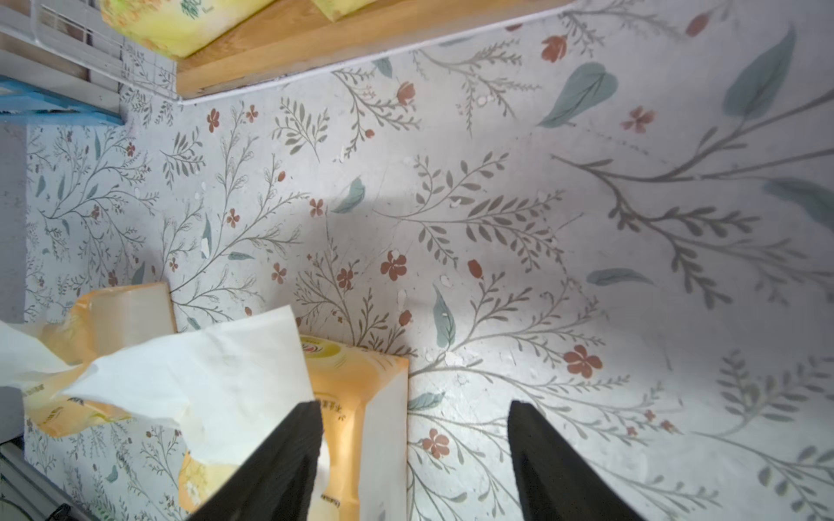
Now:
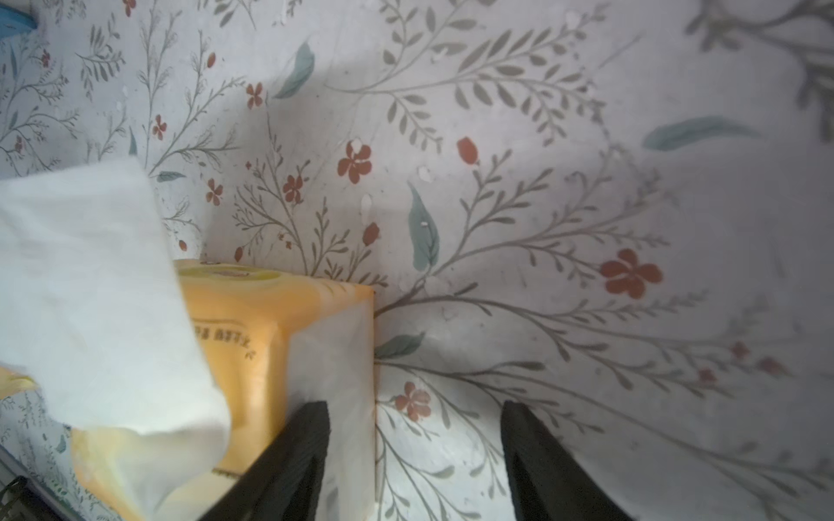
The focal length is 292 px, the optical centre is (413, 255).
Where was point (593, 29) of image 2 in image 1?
[554, 204]
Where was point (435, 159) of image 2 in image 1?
[452, 271]
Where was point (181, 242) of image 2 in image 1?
[247, 309]
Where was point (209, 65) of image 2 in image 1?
[279, 180]
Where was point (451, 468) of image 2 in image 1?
[464, 494]
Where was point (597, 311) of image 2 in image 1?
[562, 384]
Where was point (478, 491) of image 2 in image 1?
[485, 512]
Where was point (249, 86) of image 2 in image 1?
[312, 200]
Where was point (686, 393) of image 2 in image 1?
[620, 442]
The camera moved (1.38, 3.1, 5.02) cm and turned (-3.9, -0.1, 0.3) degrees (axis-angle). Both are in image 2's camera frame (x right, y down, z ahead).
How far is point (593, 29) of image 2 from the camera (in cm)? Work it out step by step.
In image 1: (554, 204)
Lens distortion: small, but non-square pixels can throw off triangulation
Estimated depth ≈ 8.8 cm
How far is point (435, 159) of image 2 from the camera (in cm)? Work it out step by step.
In image 1: (452, 271)
Lens distortion: small
Corrected for the turn = (452, 271) rotated by (3.9, 0.1, -0.3) degrees = (452, 251)
Disparity in y = 251 - 159 = 92 px
Pixels from centre = 251 - 255 = -4 px
Depth = (focal length * move down - pixels from centre * move ahead) / disparity = (292 * 3.1 - (-4) * 5.02) / 92 = (905.2 - (-20.08)) / 92 = 925.28 / 92 = 10.1 cm
